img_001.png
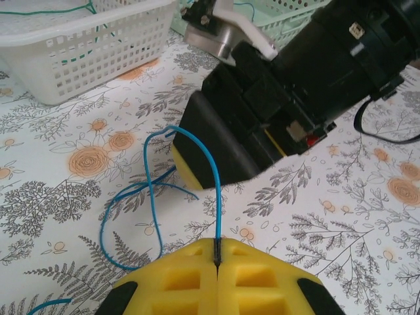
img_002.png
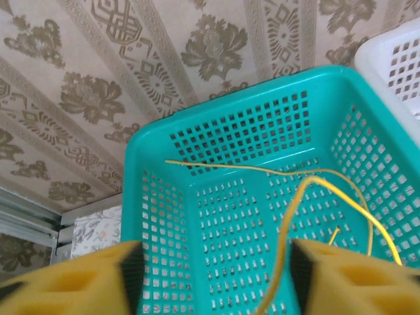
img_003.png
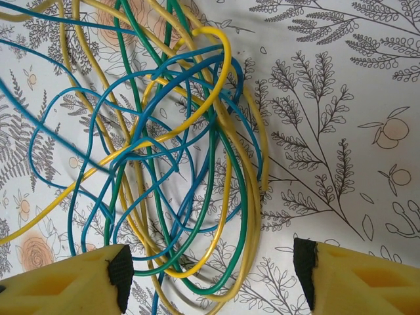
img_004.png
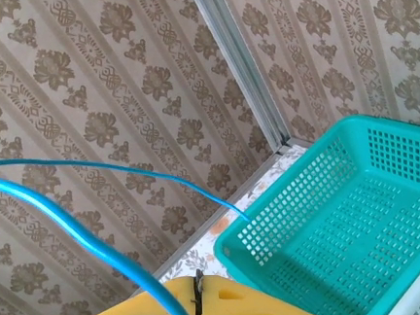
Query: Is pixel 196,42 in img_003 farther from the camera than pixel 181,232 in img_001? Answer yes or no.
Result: no
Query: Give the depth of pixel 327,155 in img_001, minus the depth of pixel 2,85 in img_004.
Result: -26.9 centimeters
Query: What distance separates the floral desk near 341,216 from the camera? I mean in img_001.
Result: 26.4 centimeters
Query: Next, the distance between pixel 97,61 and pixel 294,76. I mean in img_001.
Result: 25.6 centimeters
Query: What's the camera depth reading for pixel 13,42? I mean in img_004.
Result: 58.2 centimeters
